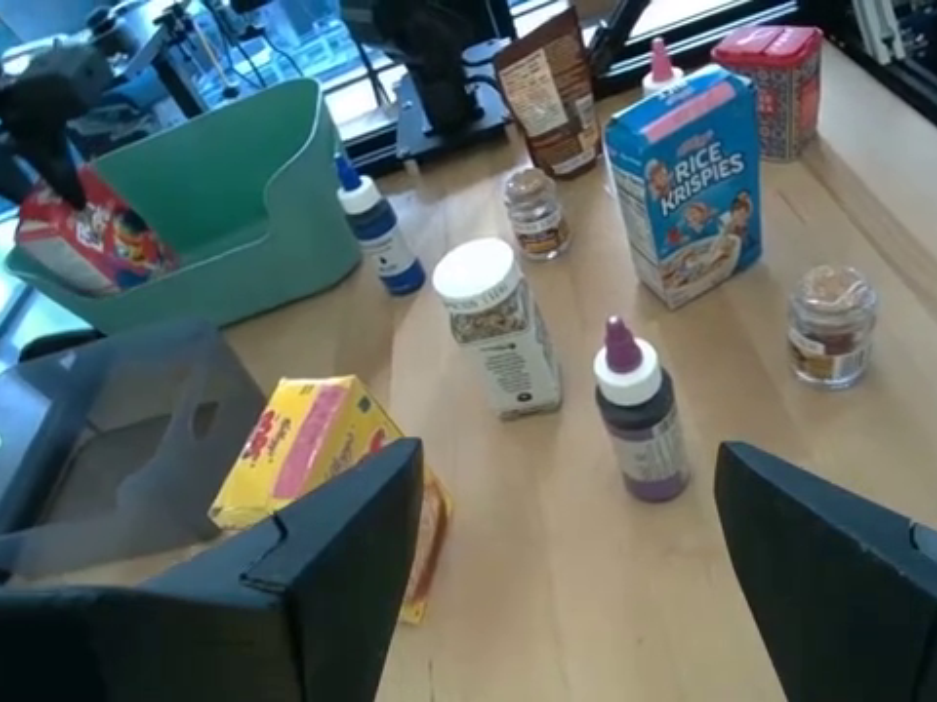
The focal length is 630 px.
If we only count the gripper's forward direction, how far is the white-capped jar located at <479, 281> from the fingertips? No need to be exact.
approx. 0.22 metres
How far to the side of the end effector does the yellow box located at <323, 426> lie? No need to be exact.
left 0.09 metres
How would you describe where the red box located at <770, 55> is, relative to the fingers, on all three gripper axes? No need to be exact.
right 0.17 metres, up 0.10 metres, forward 0.38 metres
Looking at this frame, how far are the fingertips from the purple-capped bottle? No need to be exact.
approx. 0.17 metres
What's the sideways correction so the jaws line up with the white-capped jar located at <479, 281>? No need to be exact.
left 0.03 metres
remaining end effector advance to the yellow box located at <323, 426>? No need to be exact.
approx. 0.14 metres
